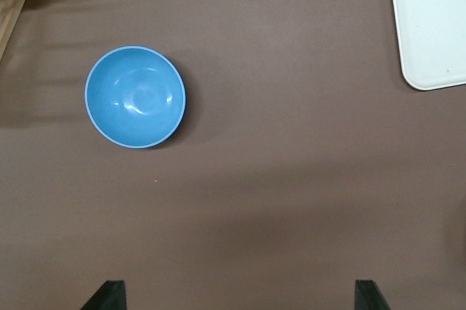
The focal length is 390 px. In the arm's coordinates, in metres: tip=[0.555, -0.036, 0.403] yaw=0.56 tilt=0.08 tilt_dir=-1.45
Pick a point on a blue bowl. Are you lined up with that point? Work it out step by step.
Blue bowl: at (135, 90)
Where the gripper would land: (269, 140)
Gap right in the picture ≈ -0.188 m
Gap up in the picture ≈ 0.077 m
Picture right, in the arm's axes = (cos(yaw), sin(yaw)) = (cos(0.56), sin(0.56)) = (0.847, 0.531)
Picture up, in the arm's axes = (-sin(yaw), cos(yaw)) = (-0.531, 0.847)
Move = gap right × picture right + gap up × picture up = -0.188 × (0.847, 0.531) + 0.077 × (-0.531, 0.847) = (-0.200, -0.035) m
Target = tip + move = (0.555, -0.036) + (-0.200, -0.035) = (0.355, -0.071) m
Length of the move = √((-0.200)² + (-0.035)²) = 0.203 m
Lined up (within 0.02 m)? 0.203 ≥ 0.02, so no
